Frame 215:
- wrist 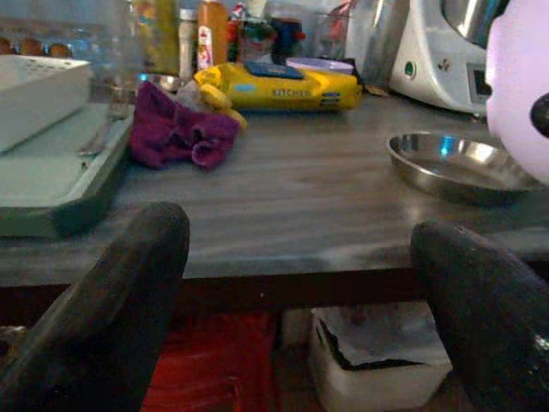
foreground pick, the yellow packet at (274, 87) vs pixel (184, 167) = pixel (184, 167)
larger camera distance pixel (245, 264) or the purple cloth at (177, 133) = the purple cloth at (177, 133)
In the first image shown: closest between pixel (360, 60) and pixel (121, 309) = pixel (121, 309)
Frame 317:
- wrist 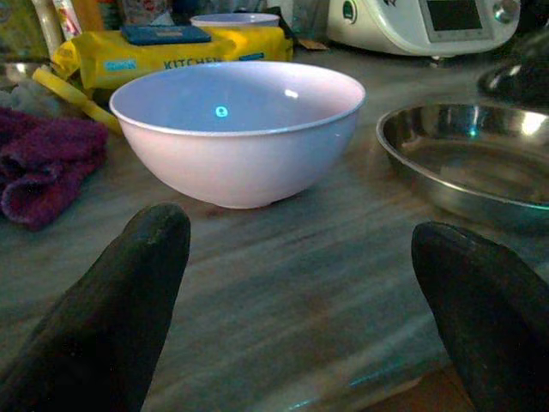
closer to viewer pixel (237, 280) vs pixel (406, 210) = pixel (237, 280)
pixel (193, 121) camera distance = 23 centimetres
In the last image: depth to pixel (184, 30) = 38 centimetres
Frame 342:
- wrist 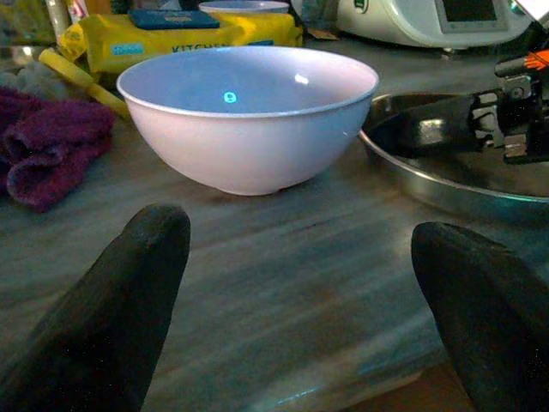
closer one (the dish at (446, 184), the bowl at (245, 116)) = the bowl
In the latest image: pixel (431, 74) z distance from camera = 40 centimetres
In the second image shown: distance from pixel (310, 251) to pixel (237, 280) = 4 centimetres
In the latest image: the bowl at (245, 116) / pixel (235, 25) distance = 30 centimetres
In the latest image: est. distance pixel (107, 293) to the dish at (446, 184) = 16 centimetres
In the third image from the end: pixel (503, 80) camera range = 17 centimetres
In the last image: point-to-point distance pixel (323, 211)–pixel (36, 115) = 17 centimetres
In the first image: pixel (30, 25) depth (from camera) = 65 centimetres
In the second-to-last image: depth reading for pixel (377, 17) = 50 centimetres
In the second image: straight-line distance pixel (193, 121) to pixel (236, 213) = 8 centimetres
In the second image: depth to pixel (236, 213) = 20 centimetres
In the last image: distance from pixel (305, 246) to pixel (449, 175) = 11 centimetres
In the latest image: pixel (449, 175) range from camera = 21 centimetres
